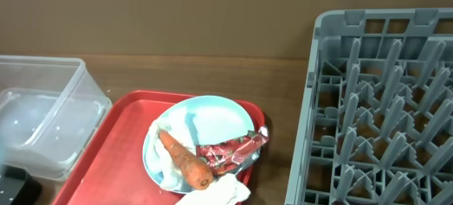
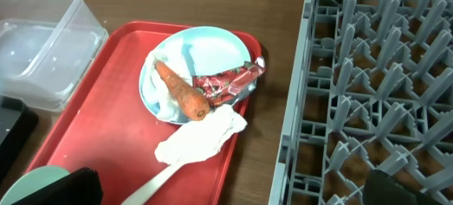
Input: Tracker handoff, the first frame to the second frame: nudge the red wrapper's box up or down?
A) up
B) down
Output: A)
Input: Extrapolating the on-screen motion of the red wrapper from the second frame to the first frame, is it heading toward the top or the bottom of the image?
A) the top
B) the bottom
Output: B)
